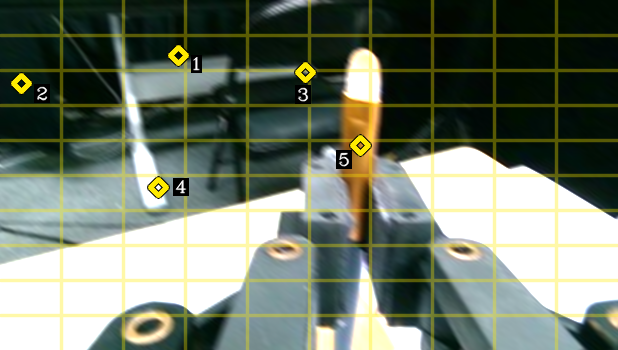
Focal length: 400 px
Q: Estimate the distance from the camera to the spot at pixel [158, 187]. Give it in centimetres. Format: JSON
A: {"result_cm": 152}
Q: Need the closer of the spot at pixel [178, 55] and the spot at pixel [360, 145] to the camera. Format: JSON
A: {"result": "spot at pixel [360, 145]"}
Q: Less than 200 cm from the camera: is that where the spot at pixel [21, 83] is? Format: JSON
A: {"result": true}
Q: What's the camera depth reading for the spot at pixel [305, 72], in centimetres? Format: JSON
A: {"result_cm": 153}
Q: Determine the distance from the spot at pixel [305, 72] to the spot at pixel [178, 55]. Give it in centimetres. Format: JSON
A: {"result_cm": 58}
